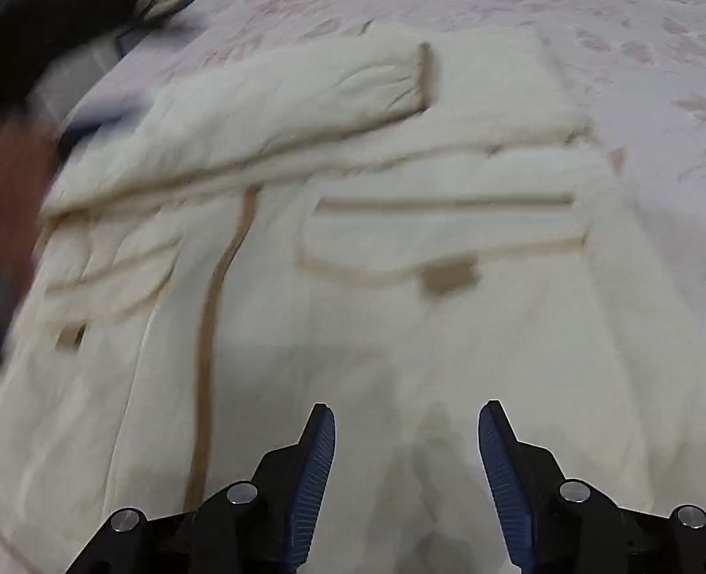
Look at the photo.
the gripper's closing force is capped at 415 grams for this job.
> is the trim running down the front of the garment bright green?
no, the trim down the front is brown.
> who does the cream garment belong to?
can't tell from the photo
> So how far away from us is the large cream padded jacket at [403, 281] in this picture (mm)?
199 mm
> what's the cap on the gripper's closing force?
415 grams
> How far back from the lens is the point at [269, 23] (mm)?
644 mm
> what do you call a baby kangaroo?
a joey
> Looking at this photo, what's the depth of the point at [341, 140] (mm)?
297 mm
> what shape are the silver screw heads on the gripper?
round
